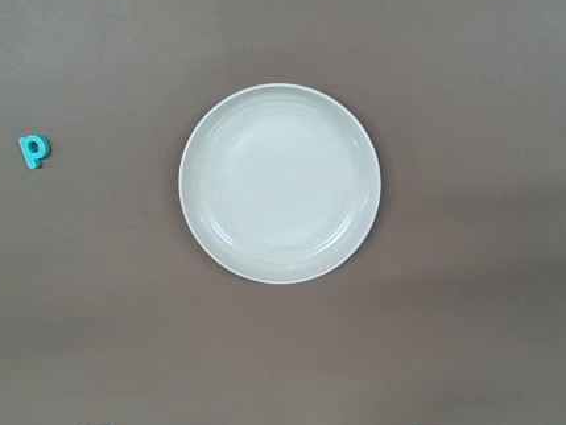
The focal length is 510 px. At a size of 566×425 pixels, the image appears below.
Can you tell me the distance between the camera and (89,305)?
565 mm

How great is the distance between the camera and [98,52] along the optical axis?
1.661ft

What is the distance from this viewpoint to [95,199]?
53.9cm

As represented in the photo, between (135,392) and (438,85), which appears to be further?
(135,392)

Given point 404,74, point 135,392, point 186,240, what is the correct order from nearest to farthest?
1. point 404,74
2. point 186,240
3. point 135,392

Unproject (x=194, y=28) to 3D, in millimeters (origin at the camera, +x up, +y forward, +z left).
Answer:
(173, 499, 83)

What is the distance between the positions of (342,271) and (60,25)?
0.367 metres

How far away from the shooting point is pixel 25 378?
1.928ft

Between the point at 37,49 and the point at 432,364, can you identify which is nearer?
the point at 37,49

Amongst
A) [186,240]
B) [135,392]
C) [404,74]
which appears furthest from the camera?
[135,392]

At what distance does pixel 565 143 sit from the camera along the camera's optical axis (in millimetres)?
511

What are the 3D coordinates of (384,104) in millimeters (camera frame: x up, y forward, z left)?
(105, 509, -100)

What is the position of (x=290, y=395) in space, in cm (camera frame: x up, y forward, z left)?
(-21.4, 58.3, -0.9)

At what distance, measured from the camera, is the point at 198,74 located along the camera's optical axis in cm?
50.8

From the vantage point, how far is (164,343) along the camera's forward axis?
1.879ft

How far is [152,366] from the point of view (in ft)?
1.901

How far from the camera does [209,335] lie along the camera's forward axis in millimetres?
569

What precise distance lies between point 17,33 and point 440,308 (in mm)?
508

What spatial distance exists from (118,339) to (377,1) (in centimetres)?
44.6

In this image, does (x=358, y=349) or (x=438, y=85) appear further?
(x=358, y=349)

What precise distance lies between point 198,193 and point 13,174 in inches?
7.59

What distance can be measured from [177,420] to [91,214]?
0.262 m

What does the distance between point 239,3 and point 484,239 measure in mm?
341
